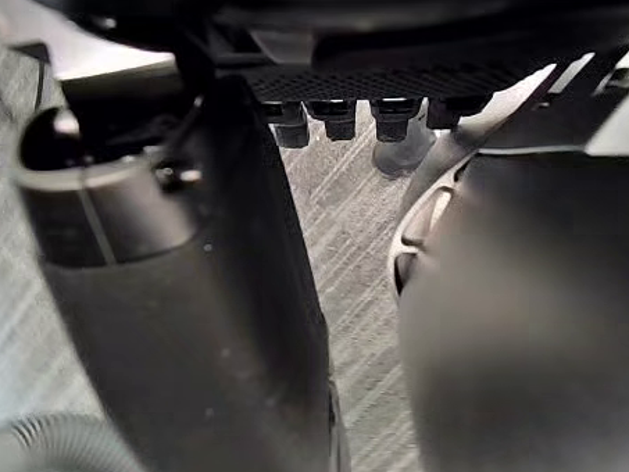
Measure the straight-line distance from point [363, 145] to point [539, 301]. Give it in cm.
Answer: about 54.3cm
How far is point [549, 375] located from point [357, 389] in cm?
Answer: about 64.1cm
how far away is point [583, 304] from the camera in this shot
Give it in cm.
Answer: about 7.0cm
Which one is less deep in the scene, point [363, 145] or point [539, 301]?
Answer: point [539, 301]
